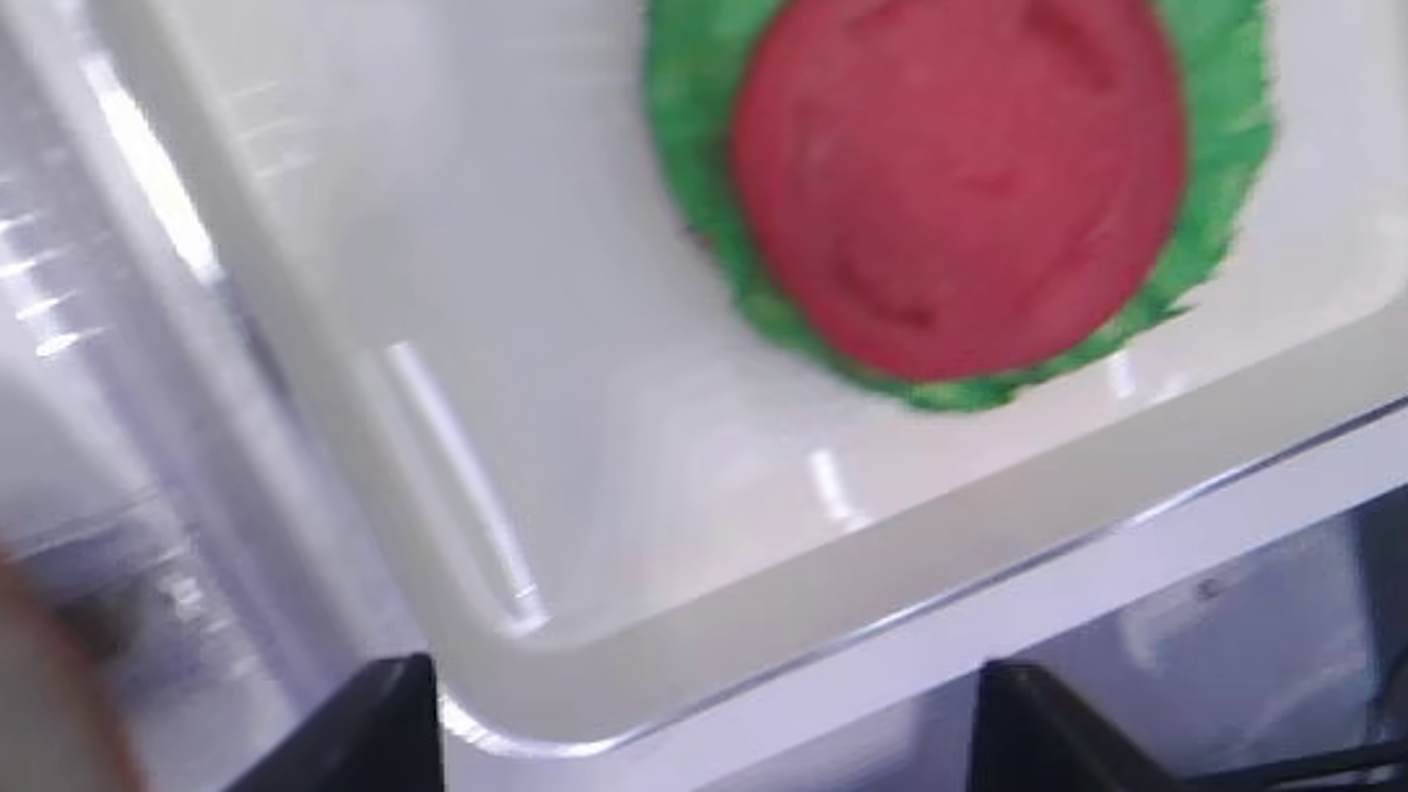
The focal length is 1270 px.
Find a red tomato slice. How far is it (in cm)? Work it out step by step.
Position in the image: (962, 133)
Opposite edges: (749, 221), (1176, 65)
Size in the image = sqrt((1176 - 749)^2 + (221 - 65)^2) = 455 px
Physical size ≈ 7.9 cm
Distance from the camera = focal length * physical size / size in the image = 1270 * 7.9 / 455 = 22.1 cm
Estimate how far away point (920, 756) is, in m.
0.324
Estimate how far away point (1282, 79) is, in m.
0.262
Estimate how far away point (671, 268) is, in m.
0.243
